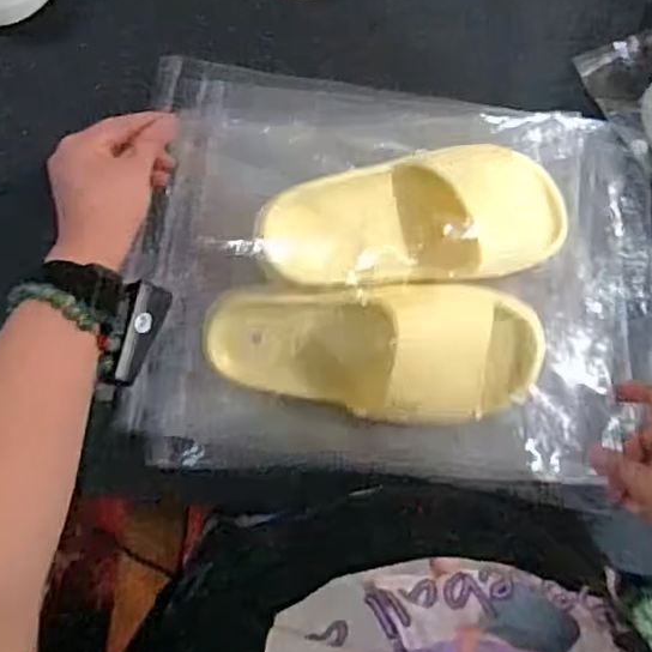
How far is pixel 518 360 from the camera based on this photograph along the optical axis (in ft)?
1.840

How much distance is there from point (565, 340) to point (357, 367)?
0.555 feet

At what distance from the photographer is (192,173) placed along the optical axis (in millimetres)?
615

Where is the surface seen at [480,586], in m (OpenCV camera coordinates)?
(0.068, 0.108, 0.362)

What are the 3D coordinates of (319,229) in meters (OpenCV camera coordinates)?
(-0.005, -0.074, 0.521)

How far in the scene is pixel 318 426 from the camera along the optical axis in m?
0.621

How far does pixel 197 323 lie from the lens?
2.032 feet

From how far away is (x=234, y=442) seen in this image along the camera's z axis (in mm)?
621

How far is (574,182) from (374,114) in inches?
6.97

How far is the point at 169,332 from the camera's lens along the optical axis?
0.623 meters

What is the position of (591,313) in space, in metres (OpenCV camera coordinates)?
(0.214, -0.018, 0.606)

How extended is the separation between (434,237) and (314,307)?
0.357ft

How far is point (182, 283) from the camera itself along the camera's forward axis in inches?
24.48

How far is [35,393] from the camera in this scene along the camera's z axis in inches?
16.58

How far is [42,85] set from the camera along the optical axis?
65.2cm

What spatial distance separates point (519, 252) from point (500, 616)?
30.9cm
